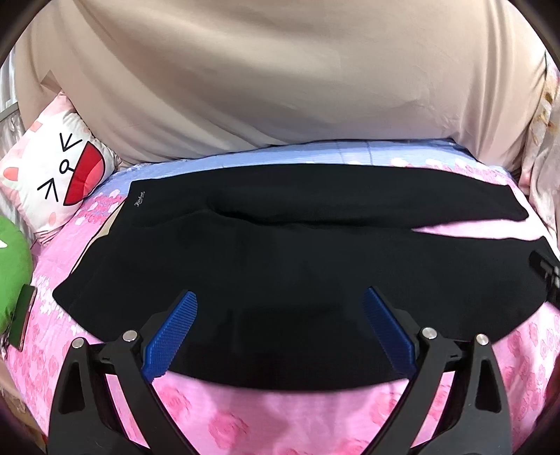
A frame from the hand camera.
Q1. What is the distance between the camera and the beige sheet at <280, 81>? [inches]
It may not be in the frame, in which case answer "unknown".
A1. 11.4

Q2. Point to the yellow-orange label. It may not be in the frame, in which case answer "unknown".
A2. unknown

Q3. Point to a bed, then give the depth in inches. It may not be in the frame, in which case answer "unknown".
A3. <280, 413>, 4.9 in

